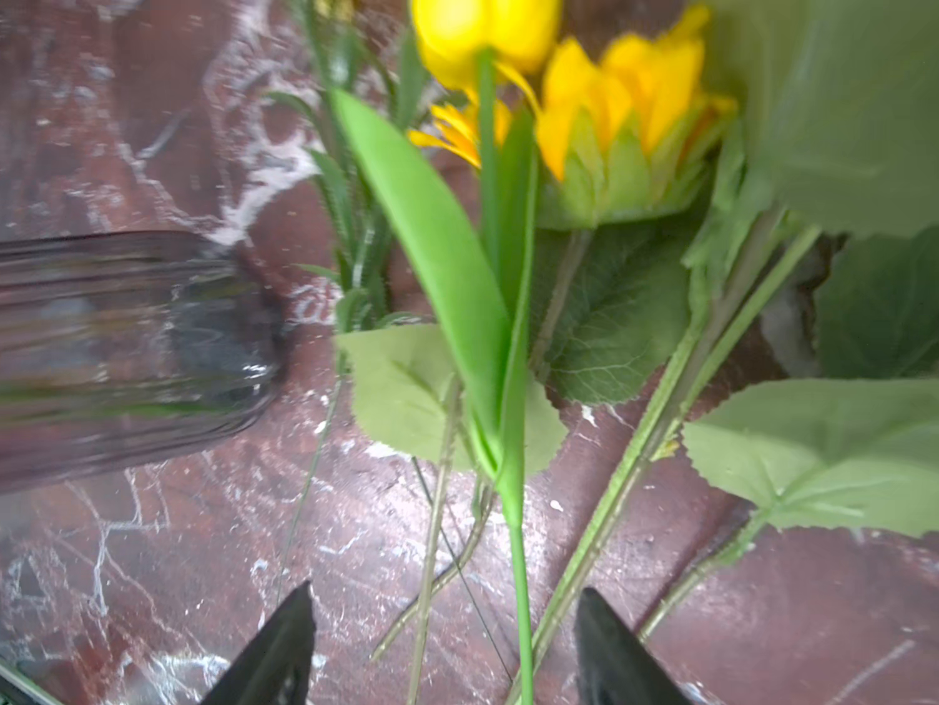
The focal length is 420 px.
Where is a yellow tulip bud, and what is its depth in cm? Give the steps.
Location: (461, 27)
Edge pixels: (418, 45), (553, 45)
Span in pixels = 553 − 418 = 135 px
Real span ≈ 3.2 cm
Depth = focal length × real span / span in pixels = 420 × 3.2 / 135 = 10.0 cm
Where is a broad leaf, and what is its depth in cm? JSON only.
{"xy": [906, 295], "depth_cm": 11.5}
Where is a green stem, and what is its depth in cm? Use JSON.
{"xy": [448, 439], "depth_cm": 16.0}
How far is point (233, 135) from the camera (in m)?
0.219
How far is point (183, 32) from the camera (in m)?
0.221
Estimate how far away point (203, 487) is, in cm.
27.1
